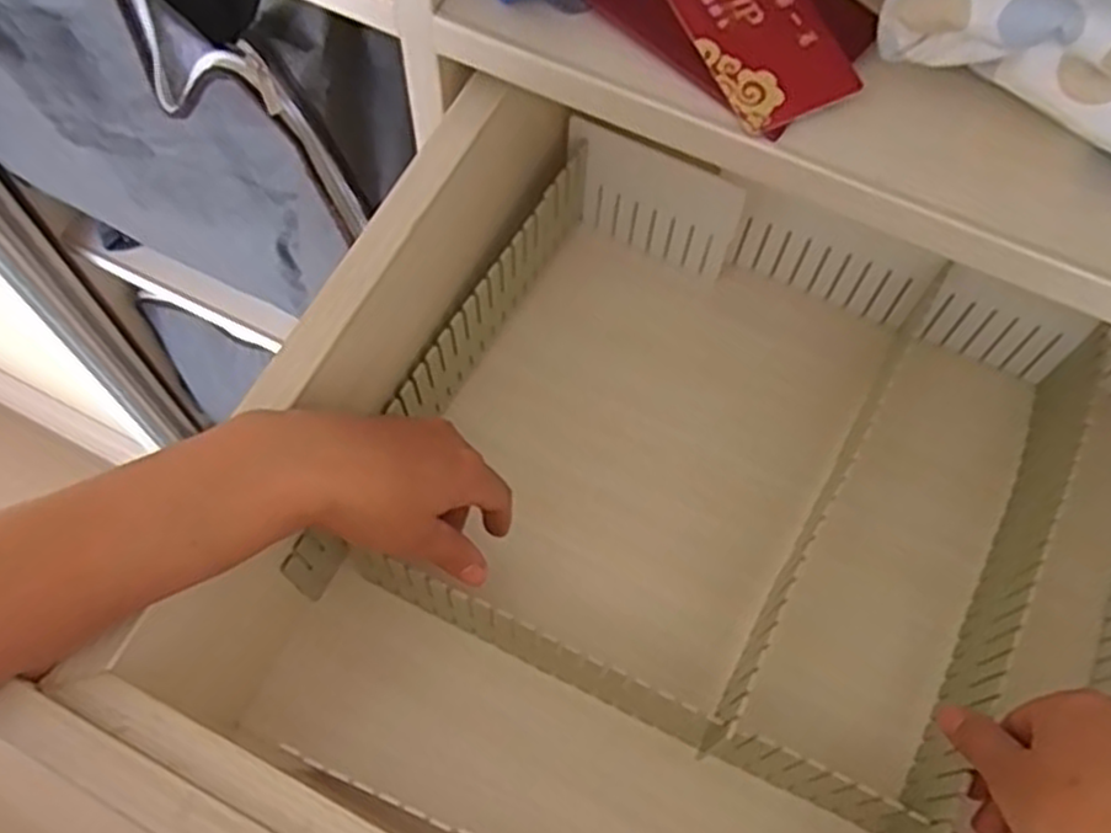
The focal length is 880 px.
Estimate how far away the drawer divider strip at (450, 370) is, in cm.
51.8
